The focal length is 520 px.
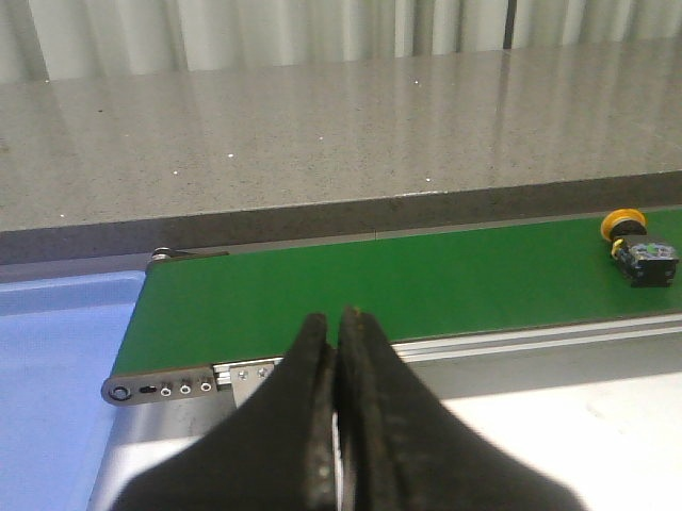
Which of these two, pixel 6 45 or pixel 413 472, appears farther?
pixel 6 45

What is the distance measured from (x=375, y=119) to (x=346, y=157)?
0.477ft

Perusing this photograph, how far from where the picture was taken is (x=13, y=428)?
0.428 meters

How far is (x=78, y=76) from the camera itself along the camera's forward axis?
3.581ft

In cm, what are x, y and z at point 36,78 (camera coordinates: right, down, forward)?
(-64.0, -32.3, 110.6)

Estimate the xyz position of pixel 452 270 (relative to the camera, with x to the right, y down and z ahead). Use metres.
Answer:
(0.100, 0.035, 0.475)

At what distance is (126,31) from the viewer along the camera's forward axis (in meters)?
1.054

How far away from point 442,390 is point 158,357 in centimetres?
23.4

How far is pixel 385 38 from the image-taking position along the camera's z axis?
44.45 inches

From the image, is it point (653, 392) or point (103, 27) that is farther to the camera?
point (103, 27)

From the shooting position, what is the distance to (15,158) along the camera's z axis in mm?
705

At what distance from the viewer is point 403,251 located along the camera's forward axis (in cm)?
50.6

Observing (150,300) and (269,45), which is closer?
(150,300)

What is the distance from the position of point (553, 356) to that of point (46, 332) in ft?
1.612

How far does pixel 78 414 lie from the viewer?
43.8cm

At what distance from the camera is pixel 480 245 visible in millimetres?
508

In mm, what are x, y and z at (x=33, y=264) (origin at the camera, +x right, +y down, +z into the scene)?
(-325, 34, 556)

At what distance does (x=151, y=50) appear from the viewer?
1092mm

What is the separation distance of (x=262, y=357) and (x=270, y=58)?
2.859 ft

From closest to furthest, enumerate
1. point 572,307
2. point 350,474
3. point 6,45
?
point 350,474 < point 572,307 < point 6,45

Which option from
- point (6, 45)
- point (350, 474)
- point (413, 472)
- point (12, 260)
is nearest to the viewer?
point (413, 472)

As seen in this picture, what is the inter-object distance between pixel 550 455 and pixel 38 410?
413mm

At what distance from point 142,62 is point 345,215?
0.755m
